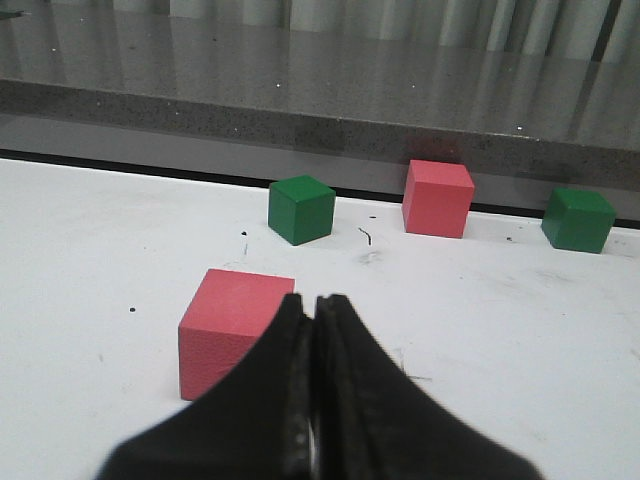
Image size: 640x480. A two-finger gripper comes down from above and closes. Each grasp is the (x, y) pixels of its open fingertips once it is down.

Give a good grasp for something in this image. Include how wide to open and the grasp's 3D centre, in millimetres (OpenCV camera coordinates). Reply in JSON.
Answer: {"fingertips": [[261, 204], [340, 224]], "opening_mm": 87, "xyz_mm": [-21, -3, 497]}

